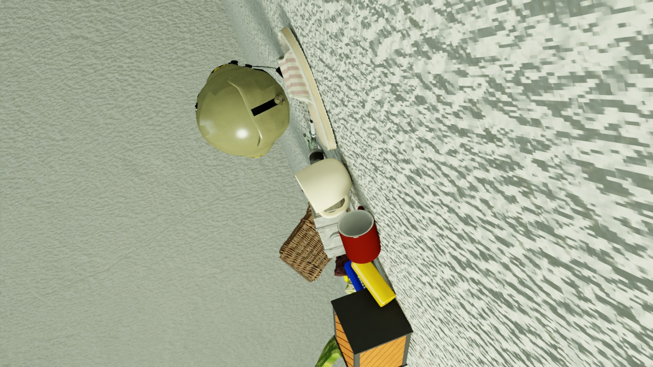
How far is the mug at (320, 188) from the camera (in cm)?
97.5
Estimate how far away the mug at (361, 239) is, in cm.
94.5
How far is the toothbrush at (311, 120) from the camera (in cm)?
113.9
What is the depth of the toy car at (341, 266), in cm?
136.6
